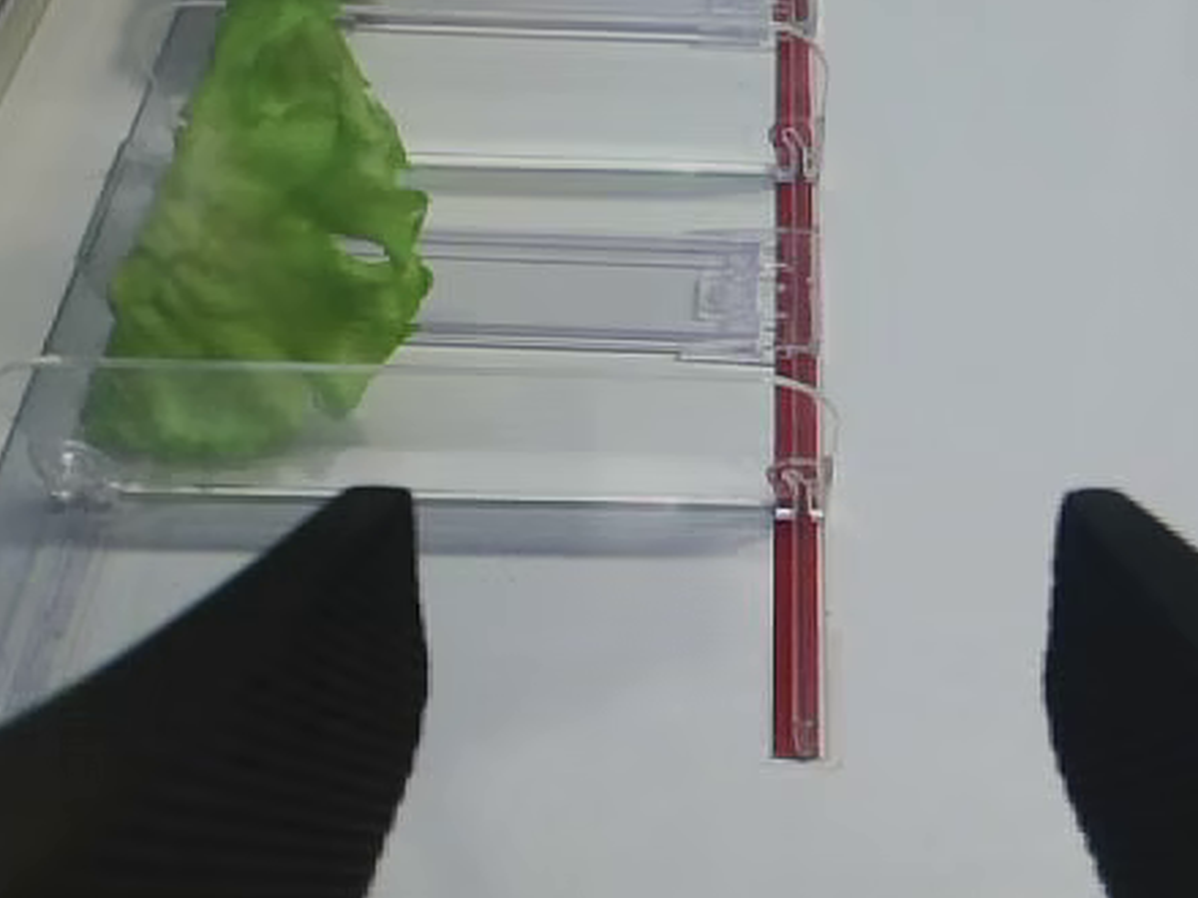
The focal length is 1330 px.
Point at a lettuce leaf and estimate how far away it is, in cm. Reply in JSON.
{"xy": [260, 224], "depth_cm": 28.7}
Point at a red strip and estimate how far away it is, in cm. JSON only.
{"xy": [799, 352], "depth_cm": 34.0}
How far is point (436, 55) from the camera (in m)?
0.402
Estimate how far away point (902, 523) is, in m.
0.312
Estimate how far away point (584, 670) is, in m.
0.288
